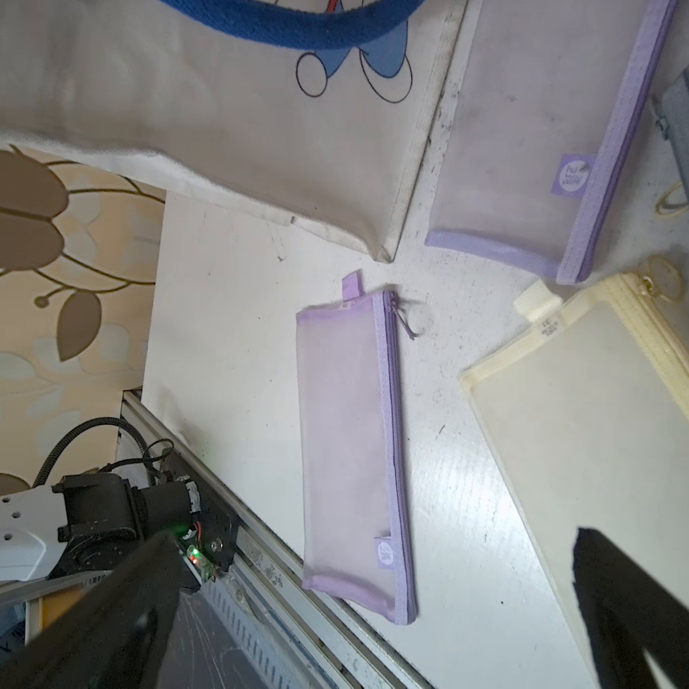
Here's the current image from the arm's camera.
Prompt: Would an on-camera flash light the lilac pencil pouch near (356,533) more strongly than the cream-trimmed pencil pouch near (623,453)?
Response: No

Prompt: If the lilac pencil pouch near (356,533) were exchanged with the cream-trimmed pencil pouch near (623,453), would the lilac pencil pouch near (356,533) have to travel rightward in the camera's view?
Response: Yes

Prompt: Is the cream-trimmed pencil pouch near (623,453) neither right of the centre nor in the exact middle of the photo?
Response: No

